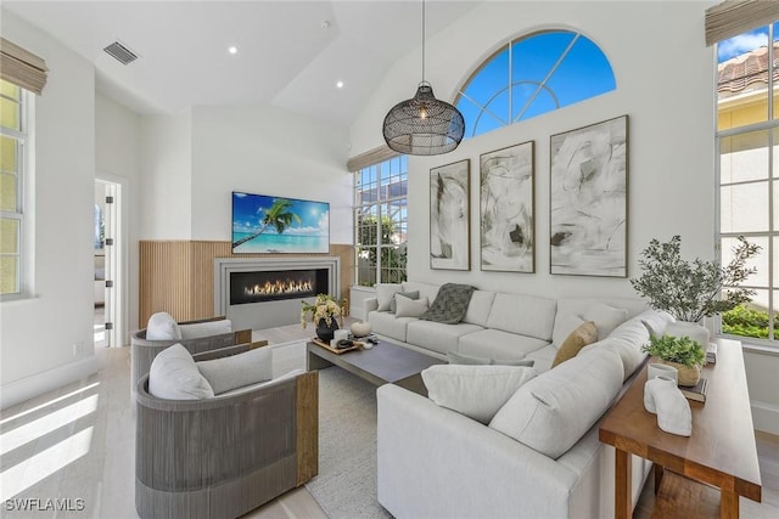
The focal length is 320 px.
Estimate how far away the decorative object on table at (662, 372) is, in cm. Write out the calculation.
Edges: (646, 370), (677, 375)
Actual size: about 13.5 cm
Apparent size = sqrt((677 - 646)^2 + (375 - 370)^2) = 31 px
Distance = focal length * actual size / apparent size = 320 * 13.5 / 31 = 139.4 cm
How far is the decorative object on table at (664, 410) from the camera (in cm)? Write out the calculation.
Edges: (648, 380), (690, 436)
Actual size: about 24.2 cm
Apparent size = sqrt((690 - 648)^2 + (436 - 380)^2) = 70 px
Distance = focal length * actual size / apparent size = 320 * 24.2 / 70 = 110.6 cm
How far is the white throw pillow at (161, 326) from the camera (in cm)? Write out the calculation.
Edges: (145, 333), (181, 333)
Actual size: about 27.7 cm
Apparent size = 181 - 145 = 36 px
Distance = focal length * actual size / apparent size = 320 * 27.7 / 36 = 246.2 cm
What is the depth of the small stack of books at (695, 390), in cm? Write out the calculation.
Edges: (678, 387), (707, 387)
Actual size: about 12.0 cm
Apparent size = 707 - 678 = 29 px
Distance = focal length * actual size / apparent size = 320 * 12.0 / 29 = 132.4 cm
